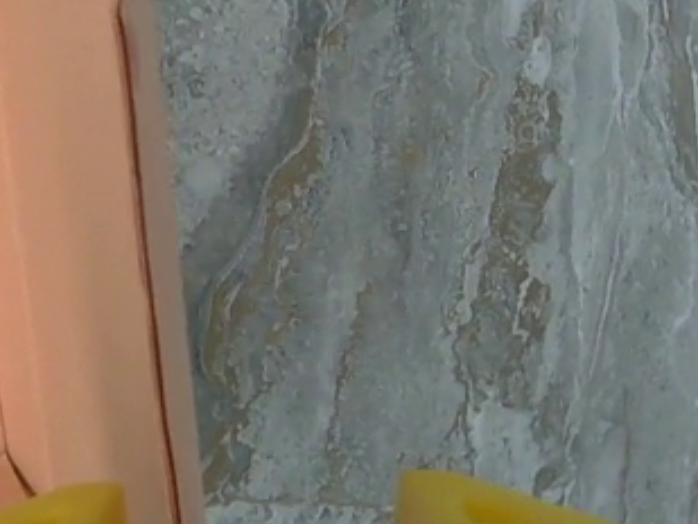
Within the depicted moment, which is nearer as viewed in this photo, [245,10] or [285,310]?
[245,10]

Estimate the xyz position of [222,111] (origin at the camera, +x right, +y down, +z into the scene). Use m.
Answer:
(-0.038, -0.045, 0.258)

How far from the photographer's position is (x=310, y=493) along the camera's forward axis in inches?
11.77

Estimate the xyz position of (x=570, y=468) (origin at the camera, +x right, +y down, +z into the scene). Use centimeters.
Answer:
(8.5, 8.0, 36.6)

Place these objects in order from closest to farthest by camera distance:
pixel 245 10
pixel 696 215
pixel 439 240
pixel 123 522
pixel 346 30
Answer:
1. pixel 123 522
2. pixel 245 10
3. pixel 346 30
4. pixel 439 240
5. pixel 696 215

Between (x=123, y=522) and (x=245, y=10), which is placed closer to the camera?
(x=123, y=522)

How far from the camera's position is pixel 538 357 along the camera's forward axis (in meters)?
0.35

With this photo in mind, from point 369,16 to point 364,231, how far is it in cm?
7.0

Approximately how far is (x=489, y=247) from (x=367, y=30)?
9.2 centimetres

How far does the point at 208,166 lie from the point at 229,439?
0.09m

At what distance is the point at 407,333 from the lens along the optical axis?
31.0 cm

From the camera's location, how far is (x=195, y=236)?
260mm

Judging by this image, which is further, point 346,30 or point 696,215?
point 696,215

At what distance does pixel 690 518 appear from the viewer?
16.22 inches

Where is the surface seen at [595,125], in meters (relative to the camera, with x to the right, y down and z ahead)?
(0.092, -0.052, 0.342)

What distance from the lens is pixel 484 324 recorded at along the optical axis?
329mm

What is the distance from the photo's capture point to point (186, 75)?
0.25m

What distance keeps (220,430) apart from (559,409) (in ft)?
0.47

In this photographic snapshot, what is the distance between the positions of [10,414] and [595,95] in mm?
237

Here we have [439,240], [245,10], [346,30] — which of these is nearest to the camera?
[245,10]

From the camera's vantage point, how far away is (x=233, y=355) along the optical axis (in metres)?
0.27

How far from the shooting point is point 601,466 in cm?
37.5

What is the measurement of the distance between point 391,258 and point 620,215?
0.11 meters
